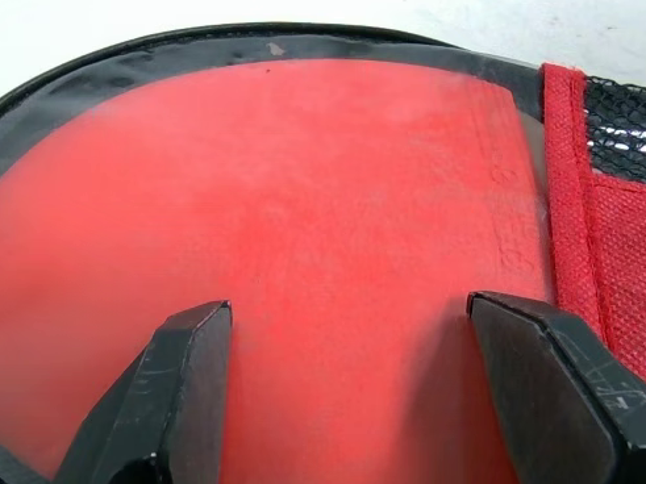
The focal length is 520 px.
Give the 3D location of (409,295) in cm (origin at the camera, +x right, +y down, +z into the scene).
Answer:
(1.9, 1.2, 11.7)

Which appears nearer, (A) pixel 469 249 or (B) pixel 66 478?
(B) pixel 66 478

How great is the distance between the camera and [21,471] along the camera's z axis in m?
0.084

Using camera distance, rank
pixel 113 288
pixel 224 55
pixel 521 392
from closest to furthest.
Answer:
pixel 521 392 < pixel 113 288 < pixel 224 55

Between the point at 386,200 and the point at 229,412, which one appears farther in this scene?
the point at 386,200

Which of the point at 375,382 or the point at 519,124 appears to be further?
the point at 519,124

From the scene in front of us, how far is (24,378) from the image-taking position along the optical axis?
9.8 centimetres

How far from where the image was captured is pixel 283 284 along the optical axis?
0.118 meters

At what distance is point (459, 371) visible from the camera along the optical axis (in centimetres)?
10.4

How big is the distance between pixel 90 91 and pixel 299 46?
0.234 ft

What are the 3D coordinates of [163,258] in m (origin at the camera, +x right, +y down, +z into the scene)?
(-0.038, 0.004, 0.122)

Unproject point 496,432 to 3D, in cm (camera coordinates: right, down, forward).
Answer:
(3.2, 3.5, 9.6)

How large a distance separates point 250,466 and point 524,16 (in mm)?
218

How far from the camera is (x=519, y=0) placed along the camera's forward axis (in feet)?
0.774

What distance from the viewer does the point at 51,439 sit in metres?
0.089

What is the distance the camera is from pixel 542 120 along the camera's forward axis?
0.511 ft

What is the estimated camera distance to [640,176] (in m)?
0.140

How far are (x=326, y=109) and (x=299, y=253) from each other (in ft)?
0.184

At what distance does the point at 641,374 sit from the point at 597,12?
0.619 feet

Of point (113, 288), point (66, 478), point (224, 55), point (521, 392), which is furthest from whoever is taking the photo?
point (224, 55)

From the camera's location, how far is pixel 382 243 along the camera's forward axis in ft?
0.415

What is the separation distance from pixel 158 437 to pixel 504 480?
2.46 inches
